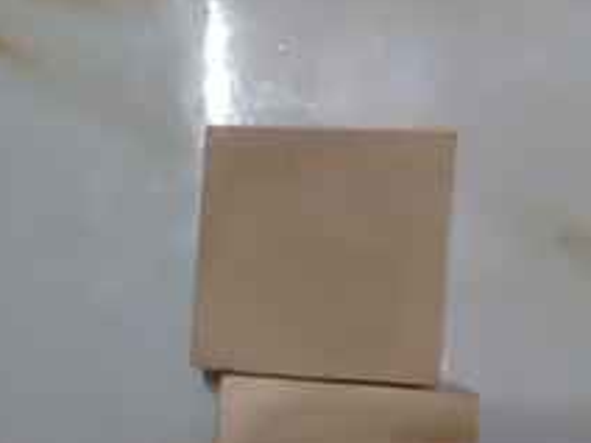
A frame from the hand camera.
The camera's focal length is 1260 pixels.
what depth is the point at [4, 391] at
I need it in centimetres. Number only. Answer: 29.2
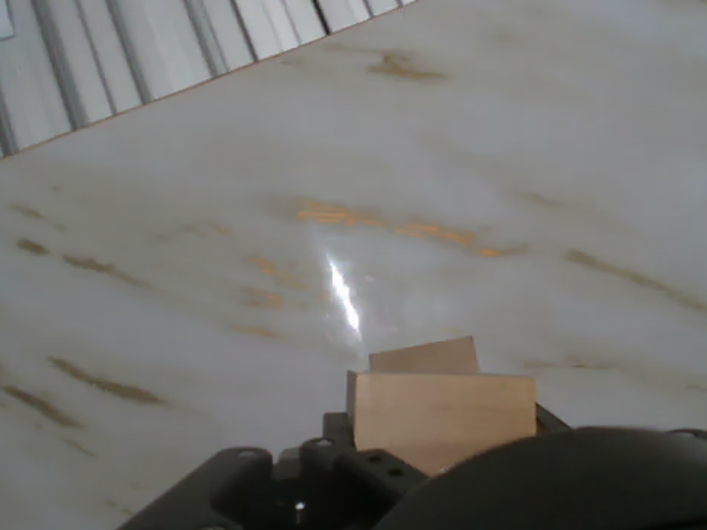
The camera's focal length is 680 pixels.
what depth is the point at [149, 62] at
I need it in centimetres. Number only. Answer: 40.1
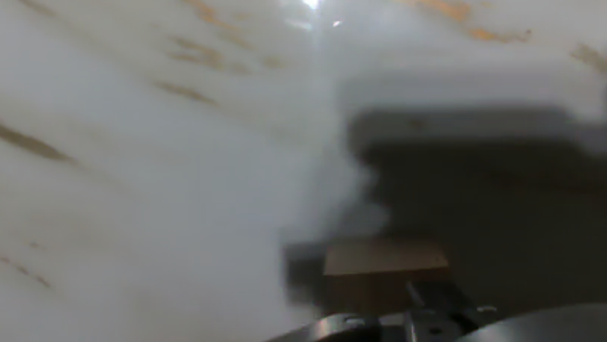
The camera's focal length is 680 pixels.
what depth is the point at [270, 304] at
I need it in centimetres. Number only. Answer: 32.7
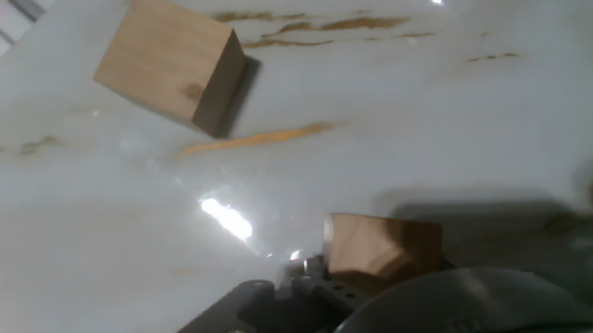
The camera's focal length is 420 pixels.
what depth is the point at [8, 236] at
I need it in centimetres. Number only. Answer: 23.4
